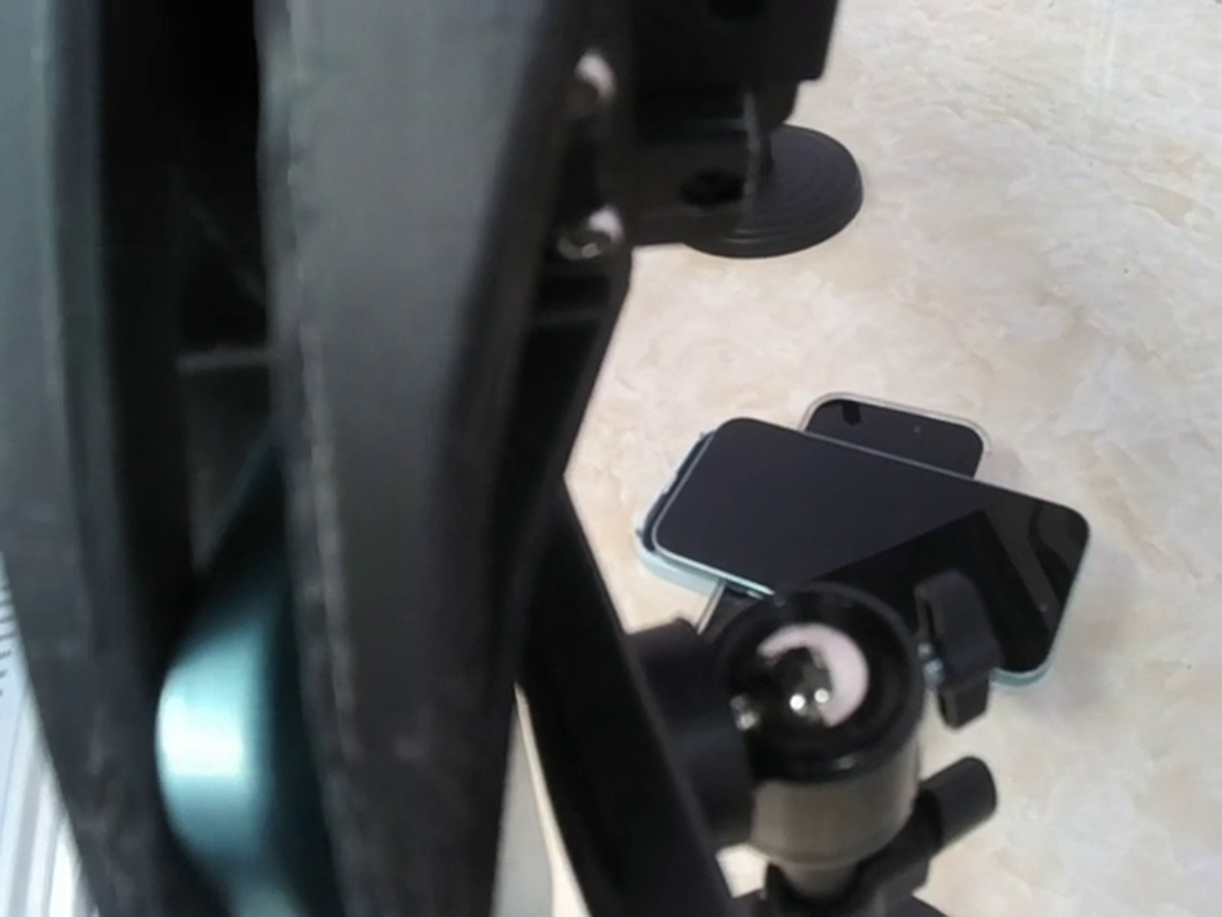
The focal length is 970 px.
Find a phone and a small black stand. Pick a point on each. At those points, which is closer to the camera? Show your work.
Phone: at (778, 507), depth ≈ 34.9 cm
Small black stand: at (808, 199), depth ≈ 50.1 cm
Compare the depths: 34.9 < 50.1
Closer: phone
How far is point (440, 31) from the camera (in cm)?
5.4
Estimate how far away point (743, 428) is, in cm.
37.7
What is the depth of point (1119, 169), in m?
0.492
